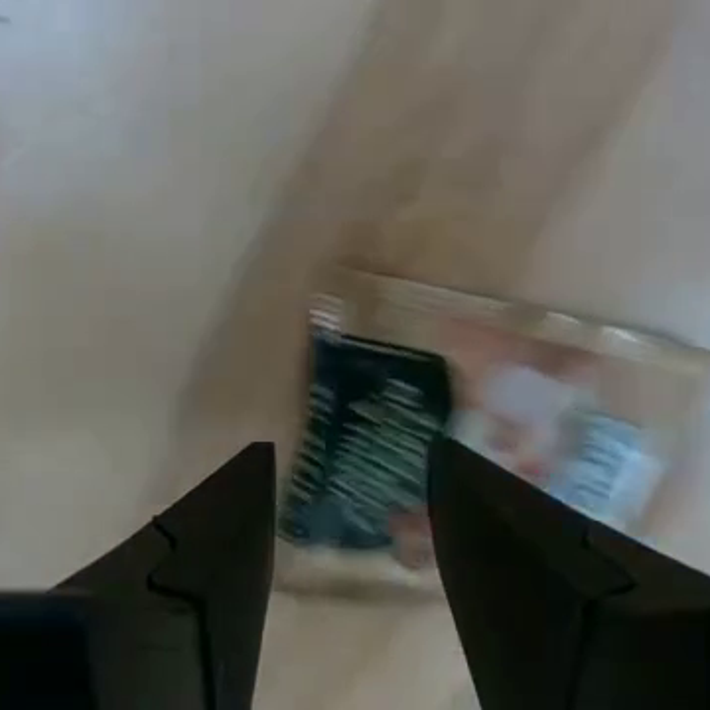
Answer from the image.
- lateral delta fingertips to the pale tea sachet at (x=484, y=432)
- 2.7 cm right
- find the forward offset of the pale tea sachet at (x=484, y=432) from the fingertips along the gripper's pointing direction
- 1.8 cm
